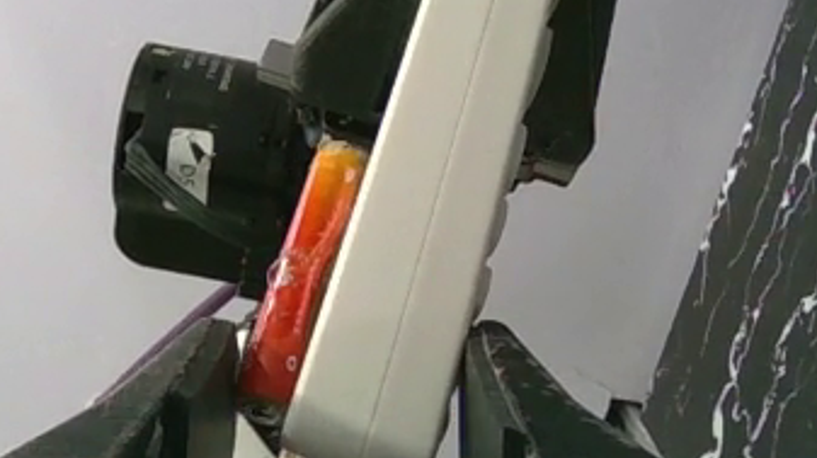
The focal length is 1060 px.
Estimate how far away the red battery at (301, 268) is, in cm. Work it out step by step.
Physical size ≈ 4.0 cm
Endpoints: (258, 401), (343, 143)
Apparent size = √((343 − 258)² + (401 − 143)²) = 272 px
Depth = focal length × physical size ÷ apparent size = 1060 × 4.0 ÷ 272 = 15.6 cm
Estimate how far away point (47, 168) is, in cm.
71.0
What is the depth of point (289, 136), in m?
0.323
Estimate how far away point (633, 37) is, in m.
0.708
